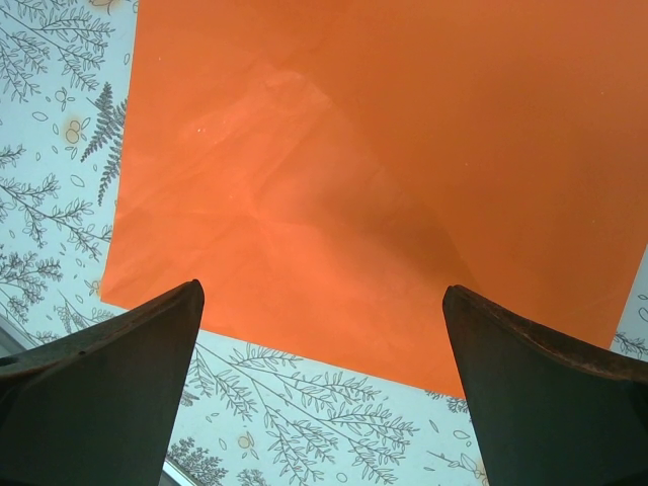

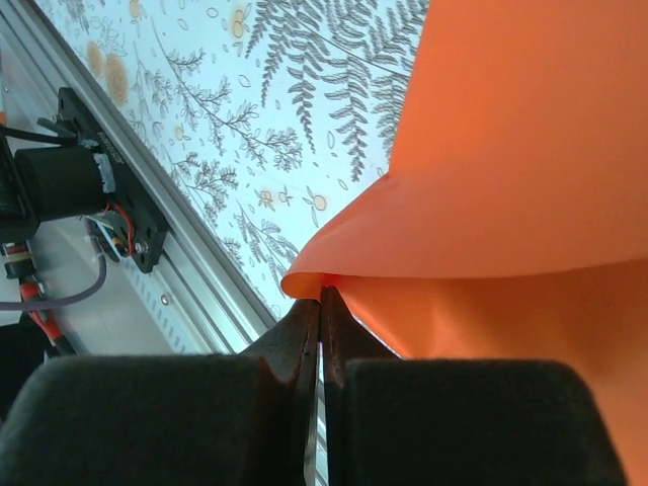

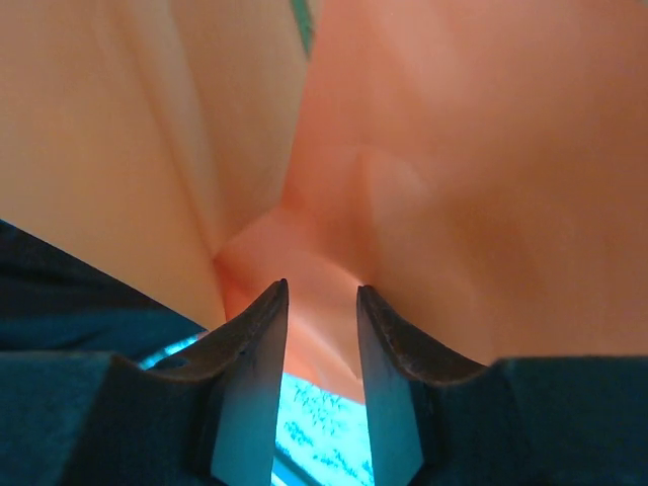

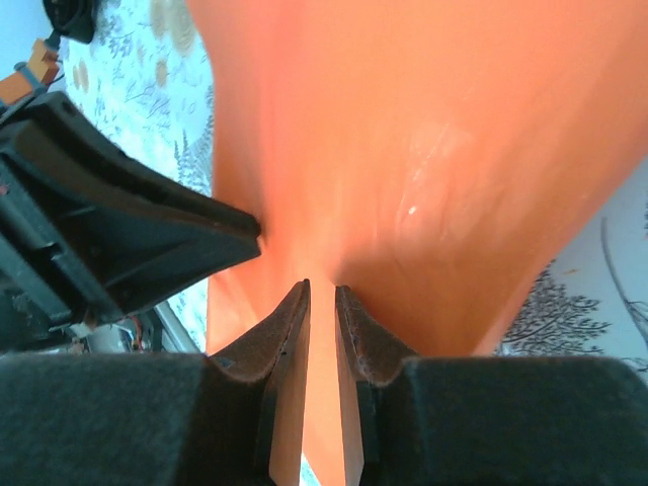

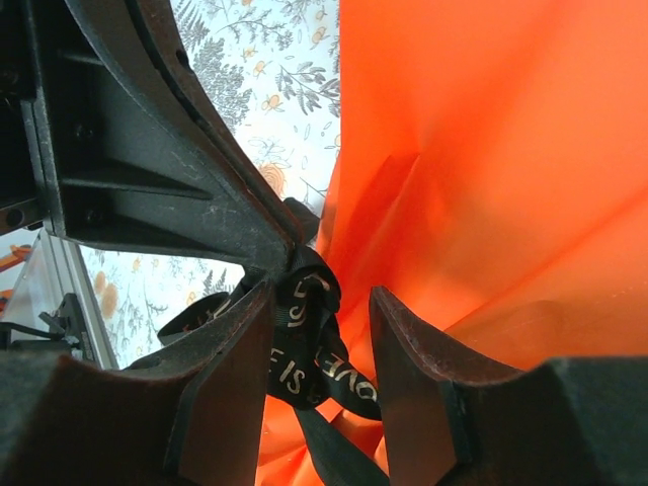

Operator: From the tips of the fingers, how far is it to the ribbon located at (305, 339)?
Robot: ~1.0 in
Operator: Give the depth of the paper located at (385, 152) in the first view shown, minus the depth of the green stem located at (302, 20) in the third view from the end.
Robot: 2.7 in
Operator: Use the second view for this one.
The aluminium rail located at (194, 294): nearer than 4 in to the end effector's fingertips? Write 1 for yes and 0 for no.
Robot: 0
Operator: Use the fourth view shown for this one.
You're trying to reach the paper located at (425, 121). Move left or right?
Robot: Right
